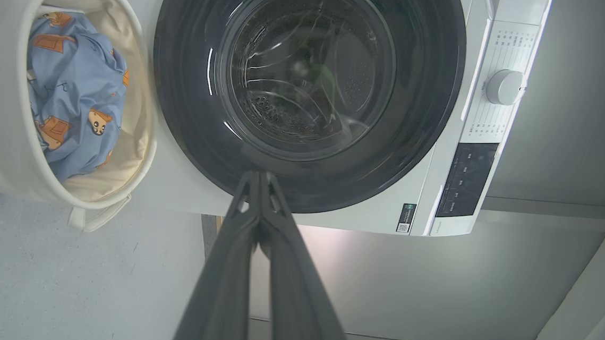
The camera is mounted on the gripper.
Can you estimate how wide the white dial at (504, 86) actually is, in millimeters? 55
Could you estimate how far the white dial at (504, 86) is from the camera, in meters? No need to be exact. 0.42
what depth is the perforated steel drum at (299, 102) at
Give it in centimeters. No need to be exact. 49
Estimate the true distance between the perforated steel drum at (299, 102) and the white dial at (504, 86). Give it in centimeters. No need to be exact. 34
